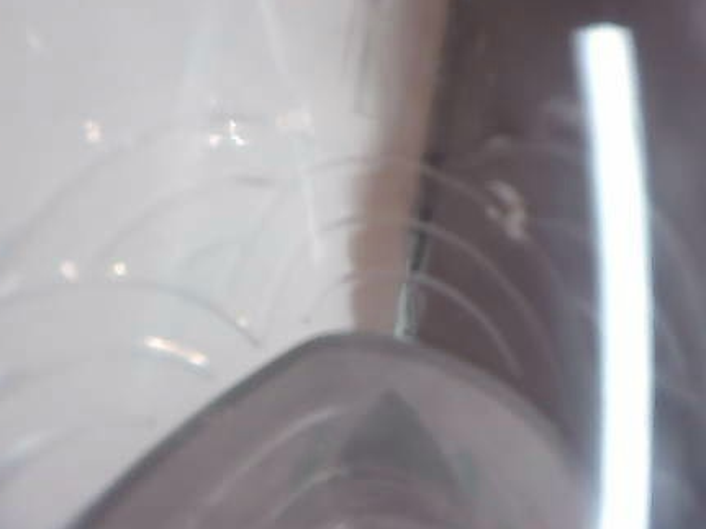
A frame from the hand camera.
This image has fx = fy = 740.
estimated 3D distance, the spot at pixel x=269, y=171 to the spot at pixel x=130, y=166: 9 centimetres
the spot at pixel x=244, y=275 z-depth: 32 centimetres
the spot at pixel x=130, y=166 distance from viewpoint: 24 centimetres
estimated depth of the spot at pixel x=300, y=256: 37 centimetres
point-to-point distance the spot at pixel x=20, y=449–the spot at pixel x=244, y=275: 12 centimetres
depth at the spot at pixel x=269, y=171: 32 centimetres
